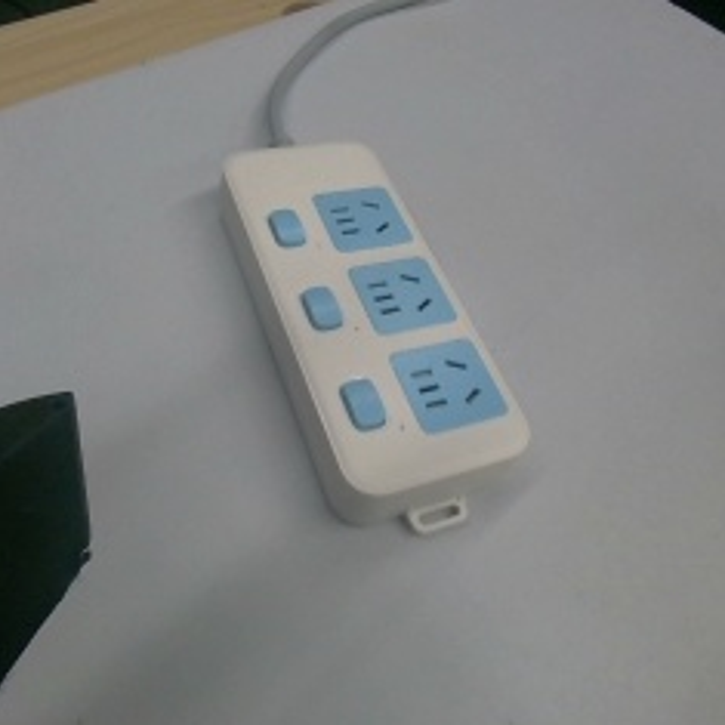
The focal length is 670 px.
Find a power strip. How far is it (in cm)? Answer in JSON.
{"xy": [405, 405], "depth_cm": 23.1}
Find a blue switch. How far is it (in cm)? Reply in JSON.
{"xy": [365, 405], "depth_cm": 22.8}
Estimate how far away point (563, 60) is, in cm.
43.1
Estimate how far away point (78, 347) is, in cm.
25.4
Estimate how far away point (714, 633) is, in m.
0.23
